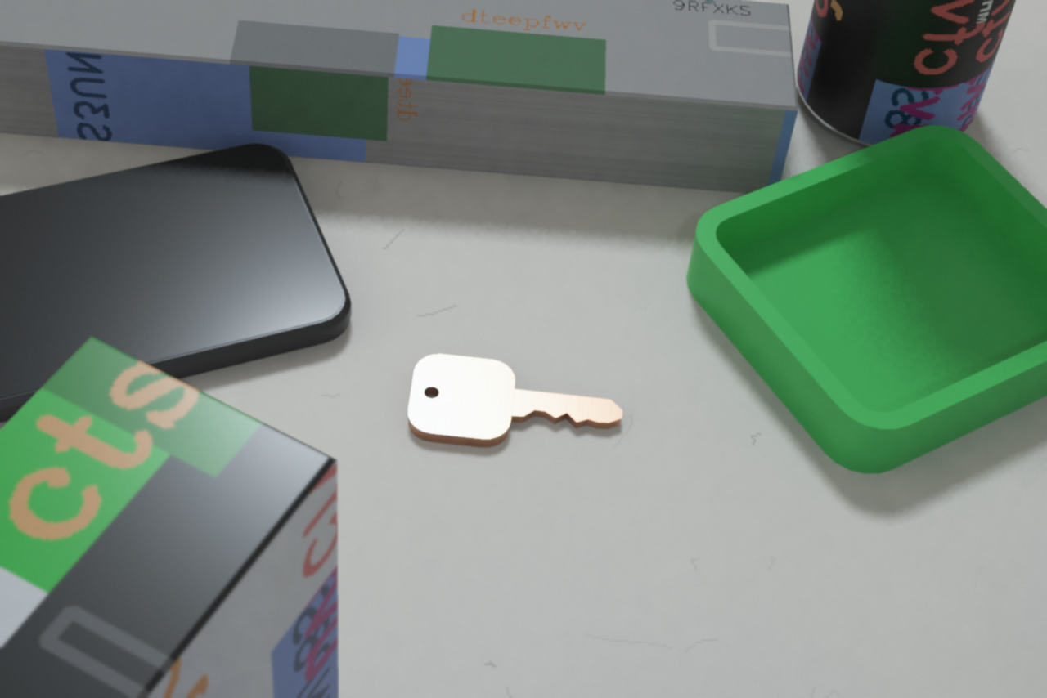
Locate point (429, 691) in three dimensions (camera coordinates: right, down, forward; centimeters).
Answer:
(-2.1, 7.5, 39.7)

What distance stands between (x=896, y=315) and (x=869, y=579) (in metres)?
0.08

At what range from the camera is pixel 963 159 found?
49.9cm

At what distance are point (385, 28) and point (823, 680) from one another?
207 millimetres

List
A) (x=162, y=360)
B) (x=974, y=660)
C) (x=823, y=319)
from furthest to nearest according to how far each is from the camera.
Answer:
(x=823, y=319) > (x=162, y=360) > (x=974, y=660)

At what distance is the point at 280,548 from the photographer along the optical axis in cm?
22.8

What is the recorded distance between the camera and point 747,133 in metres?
0.49

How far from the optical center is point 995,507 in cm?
44.1

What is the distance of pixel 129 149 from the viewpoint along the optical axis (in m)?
0.50

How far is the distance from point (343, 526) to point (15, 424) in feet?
0.64

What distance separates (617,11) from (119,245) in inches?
5.87

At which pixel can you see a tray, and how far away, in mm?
(885, 294), 480 mm

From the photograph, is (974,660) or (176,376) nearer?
(974,660)

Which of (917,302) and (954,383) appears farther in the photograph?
(917,302)

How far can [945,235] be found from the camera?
49.6 cm

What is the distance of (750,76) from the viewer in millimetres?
487

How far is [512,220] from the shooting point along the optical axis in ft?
1.61

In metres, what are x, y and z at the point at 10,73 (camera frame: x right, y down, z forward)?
(-0.135, -0.073, 0.482)
